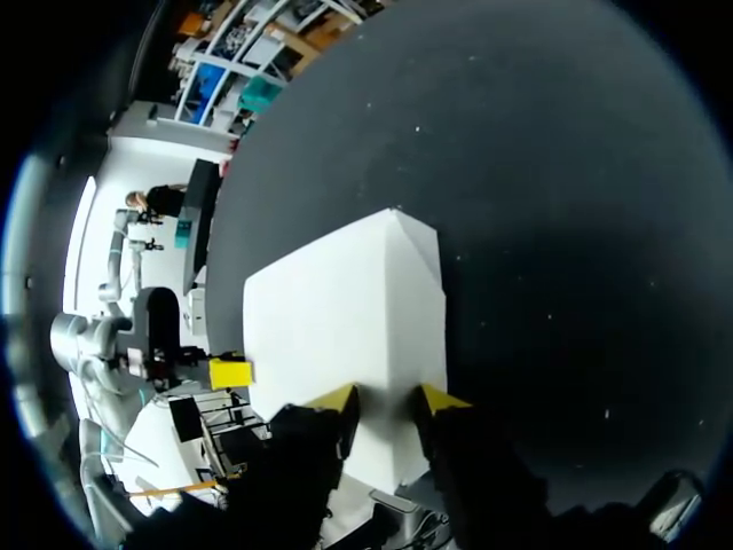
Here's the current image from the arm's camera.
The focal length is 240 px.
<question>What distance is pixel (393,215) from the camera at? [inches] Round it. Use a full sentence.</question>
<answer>In this image, the depth of pixel (393,215) is roughly 4 inches.</answer>
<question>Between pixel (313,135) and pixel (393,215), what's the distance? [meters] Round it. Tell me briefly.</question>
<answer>Straight-line distance, pixel (313,135) to pixel (393,215): 0.23 meters.</answer>
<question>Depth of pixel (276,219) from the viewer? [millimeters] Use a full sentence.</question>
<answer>The depth of pixel (276,219) is 285 millimeters.</answer>
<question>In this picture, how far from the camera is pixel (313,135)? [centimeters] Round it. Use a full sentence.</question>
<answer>In this image, the depth of pixel (313,135) is roughly 25 centimeters.</answer>
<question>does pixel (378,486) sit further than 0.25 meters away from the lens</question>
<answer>no</answer>
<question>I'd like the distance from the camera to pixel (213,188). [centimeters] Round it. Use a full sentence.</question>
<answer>The camera is separated from pixel (213,188) by 104 centimeters.</answer>
